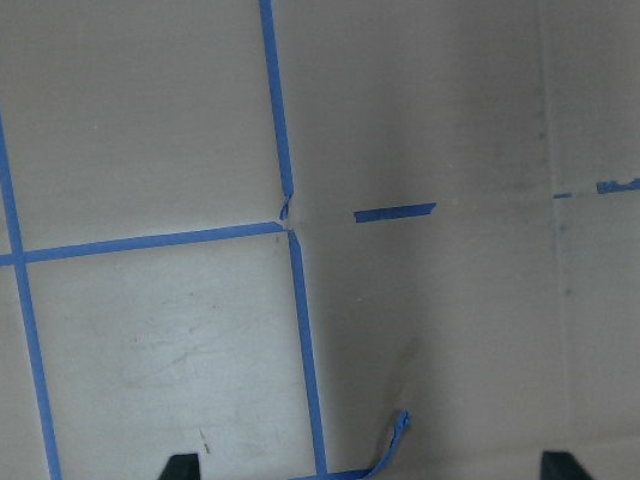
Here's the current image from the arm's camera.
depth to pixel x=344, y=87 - 49.3 cm
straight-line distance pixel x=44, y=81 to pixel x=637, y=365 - 59.7 cm
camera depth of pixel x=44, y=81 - 48.5 cm
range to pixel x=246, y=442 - 51.2 cm
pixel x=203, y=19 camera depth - 48.5 cm
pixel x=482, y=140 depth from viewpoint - 50.0 cm
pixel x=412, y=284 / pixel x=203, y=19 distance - 29.7 cm
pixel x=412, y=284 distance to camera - 50.7 cm
